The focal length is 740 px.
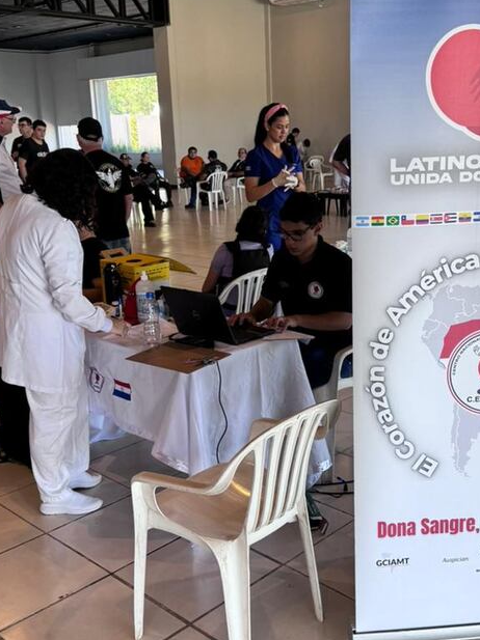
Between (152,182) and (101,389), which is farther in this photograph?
(152,182)

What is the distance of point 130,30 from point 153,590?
19289mm

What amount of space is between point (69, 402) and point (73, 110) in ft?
71.9

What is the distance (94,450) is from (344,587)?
1562 millimetres

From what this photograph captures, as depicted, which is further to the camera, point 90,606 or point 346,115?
point 346,115

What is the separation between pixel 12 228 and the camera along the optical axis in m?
2.68

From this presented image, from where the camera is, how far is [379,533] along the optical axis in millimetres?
1977

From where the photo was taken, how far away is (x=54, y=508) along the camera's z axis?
115 inches

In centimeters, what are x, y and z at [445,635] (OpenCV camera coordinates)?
(58, 90, 205)

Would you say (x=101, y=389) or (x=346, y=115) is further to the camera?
(x=346, y=115)

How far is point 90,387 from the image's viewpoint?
116 inches

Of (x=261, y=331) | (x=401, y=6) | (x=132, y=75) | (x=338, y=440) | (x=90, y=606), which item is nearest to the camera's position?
(x=401, y=6)

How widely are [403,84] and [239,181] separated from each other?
12536 mm

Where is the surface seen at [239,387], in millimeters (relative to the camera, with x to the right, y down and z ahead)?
(0, 239, 2606)

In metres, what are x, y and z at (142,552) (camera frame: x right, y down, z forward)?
(-0.28, 0.67, 2.14)

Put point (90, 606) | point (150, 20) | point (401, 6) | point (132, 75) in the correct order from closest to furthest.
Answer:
1. point (401, 6)
2. point (90, 606)
3. point (150, 20)
4. point (132, 75)

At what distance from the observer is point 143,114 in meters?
21.8

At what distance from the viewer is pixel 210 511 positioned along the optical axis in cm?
214

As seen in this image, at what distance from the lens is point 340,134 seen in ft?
49.1

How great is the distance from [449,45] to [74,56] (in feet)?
74.9

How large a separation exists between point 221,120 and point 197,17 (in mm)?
1942

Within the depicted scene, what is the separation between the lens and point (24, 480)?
326cm

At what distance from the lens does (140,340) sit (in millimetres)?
2816
